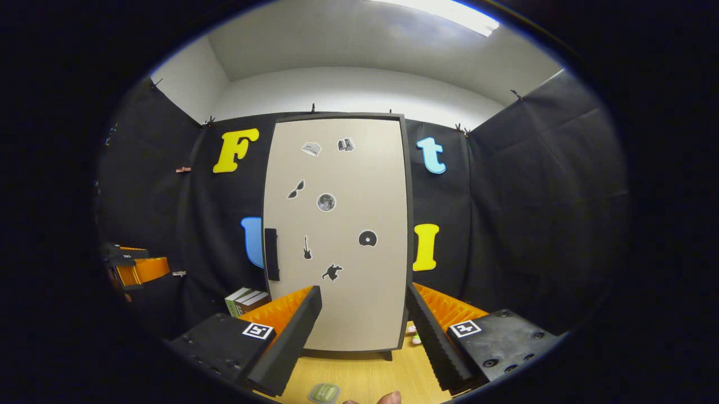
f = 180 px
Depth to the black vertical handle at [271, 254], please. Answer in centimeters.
approximately 39.9 centimetres

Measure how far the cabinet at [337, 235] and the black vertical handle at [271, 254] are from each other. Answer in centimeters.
approximately 17.8 centimetres

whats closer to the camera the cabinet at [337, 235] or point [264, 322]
point [264, 322]

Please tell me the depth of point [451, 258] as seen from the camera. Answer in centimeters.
approximately 104.8 centimetres

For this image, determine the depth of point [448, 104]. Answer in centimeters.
approximately 122.3 centimetres

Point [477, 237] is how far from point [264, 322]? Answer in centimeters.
approximately 128.0 centimetres

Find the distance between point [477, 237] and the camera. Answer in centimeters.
approximately 101.7 centimetres

